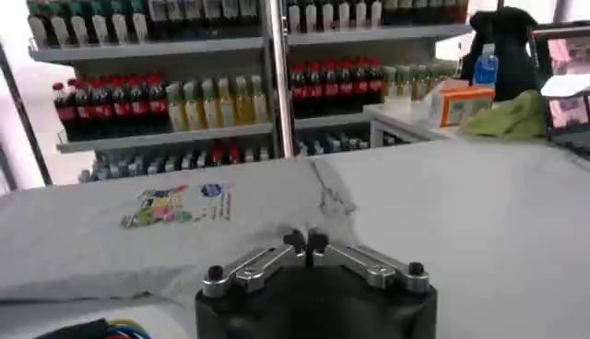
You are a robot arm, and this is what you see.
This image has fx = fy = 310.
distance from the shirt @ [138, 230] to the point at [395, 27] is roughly 1363 millimeters
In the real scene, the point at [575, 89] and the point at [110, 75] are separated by 1696 millimeters, point to point.
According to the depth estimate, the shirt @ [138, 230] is 399 millimeters from the camera.
